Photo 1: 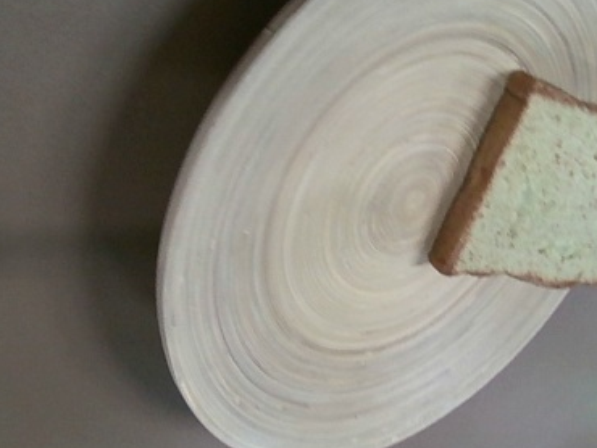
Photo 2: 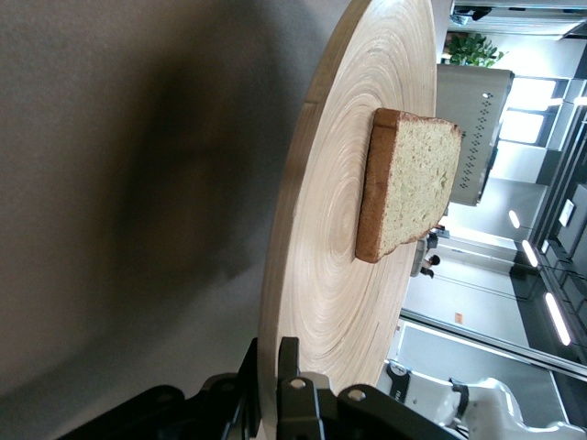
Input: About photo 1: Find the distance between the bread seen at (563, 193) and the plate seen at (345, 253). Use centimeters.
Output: 13.0
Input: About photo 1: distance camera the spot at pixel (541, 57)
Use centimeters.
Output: 31.4
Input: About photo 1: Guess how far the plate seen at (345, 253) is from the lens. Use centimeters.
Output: 32.2
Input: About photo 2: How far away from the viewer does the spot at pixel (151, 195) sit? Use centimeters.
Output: 14.1
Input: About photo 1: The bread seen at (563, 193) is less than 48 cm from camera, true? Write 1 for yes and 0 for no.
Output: 1
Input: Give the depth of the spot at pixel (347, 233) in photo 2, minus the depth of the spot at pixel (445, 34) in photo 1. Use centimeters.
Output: -4.3
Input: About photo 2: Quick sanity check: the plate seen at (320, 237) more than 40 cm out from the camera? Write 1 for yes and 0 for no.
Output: 0
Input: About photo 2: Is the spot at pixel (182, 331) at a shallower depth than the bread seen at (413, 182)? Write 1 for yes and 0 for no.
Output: 1
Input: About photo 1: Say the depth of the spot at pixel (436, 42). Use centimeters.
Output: 27.8
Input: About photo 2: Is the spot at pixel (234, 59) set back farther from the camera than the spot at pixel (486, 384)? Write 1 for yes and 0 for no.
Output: 0
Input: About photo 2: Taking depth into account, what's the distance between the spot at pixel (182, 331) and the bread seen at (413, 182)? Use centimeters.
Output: 18.8
